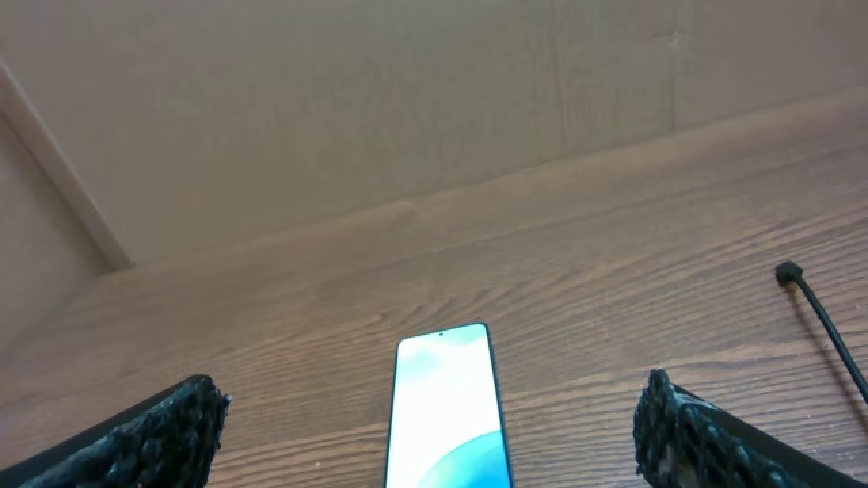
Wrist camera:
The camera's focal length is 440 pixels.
To aim straight at the phone at (448, 453), how far up or down in the gripper's frame should the gripper travel, in inches?
6.1 down
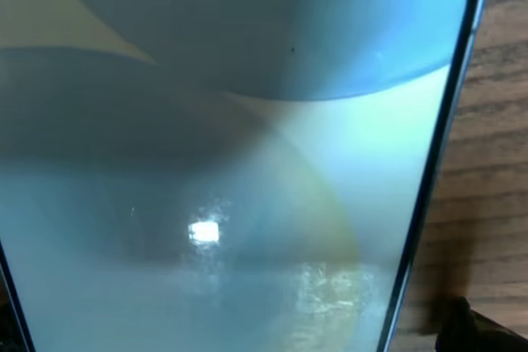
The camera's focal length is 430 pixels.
To aim straight at the phone at (201, 84), how far up or down in the gripper's frame should the gripper travel, in inches?
2.2 up
